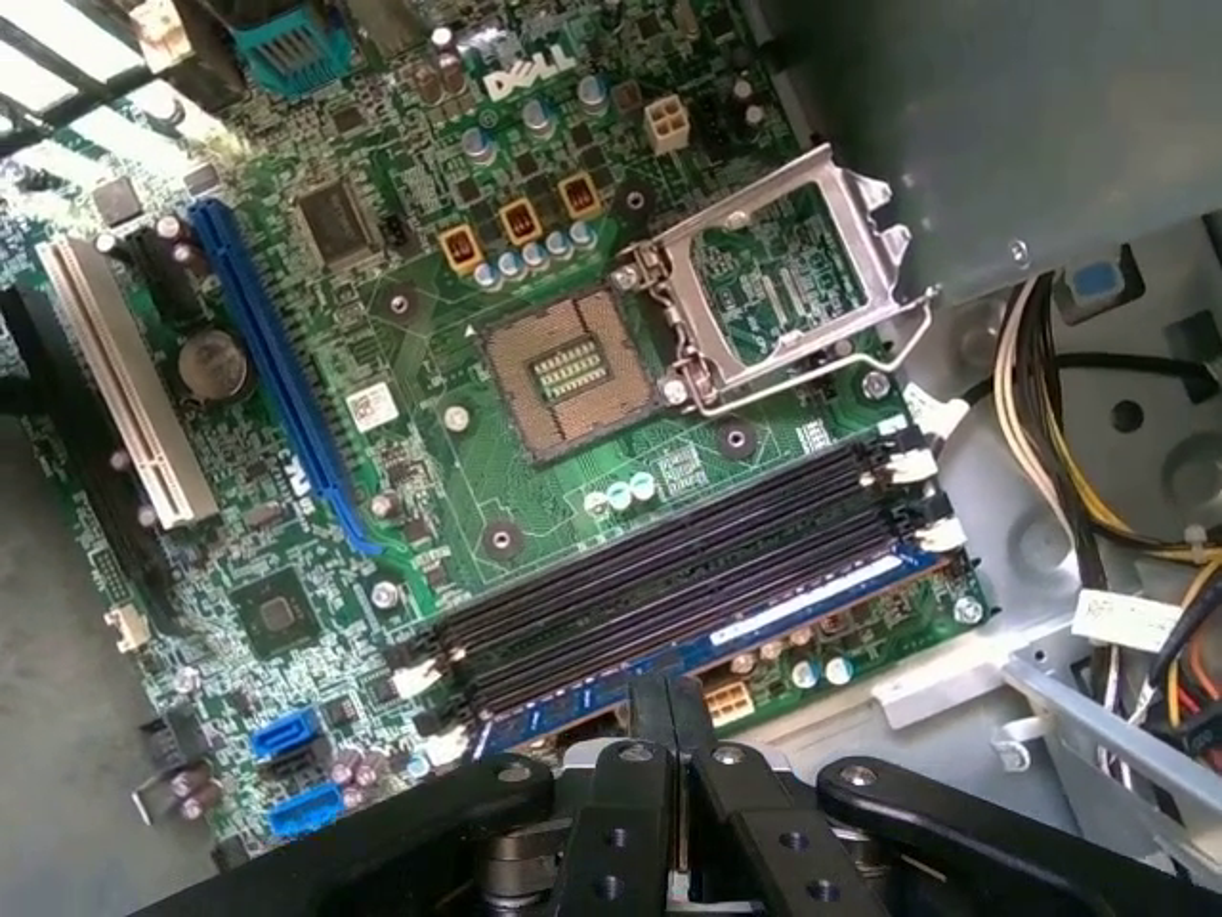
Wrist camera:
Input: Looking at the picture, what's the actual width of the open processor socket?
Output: 40 mm
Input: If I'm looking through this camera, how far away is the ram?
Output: 196 mm
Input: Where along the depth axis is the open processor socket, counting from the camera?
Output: 220 mm
